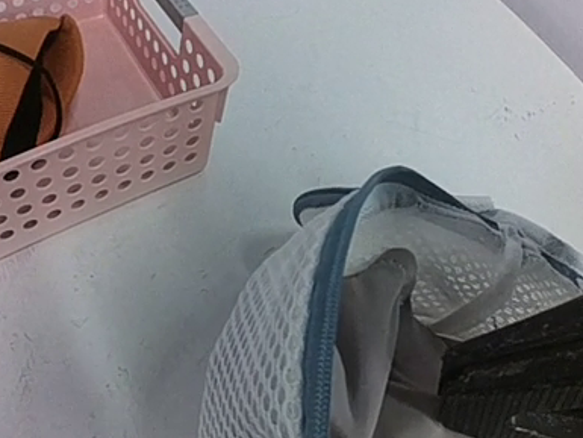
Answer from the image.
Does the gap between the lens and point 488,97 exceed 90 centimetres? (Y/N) N
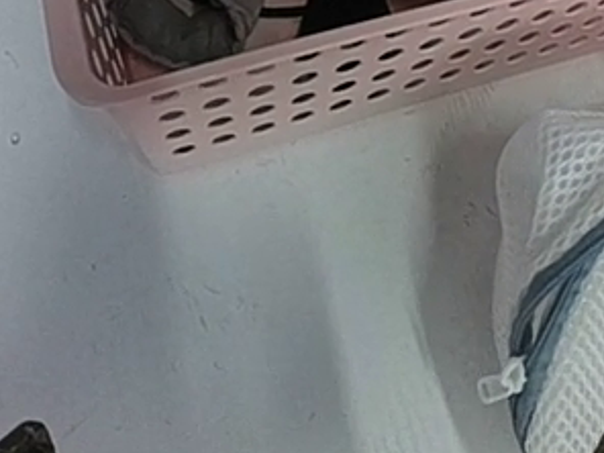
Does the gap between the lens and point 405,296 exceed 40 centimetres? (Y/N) N
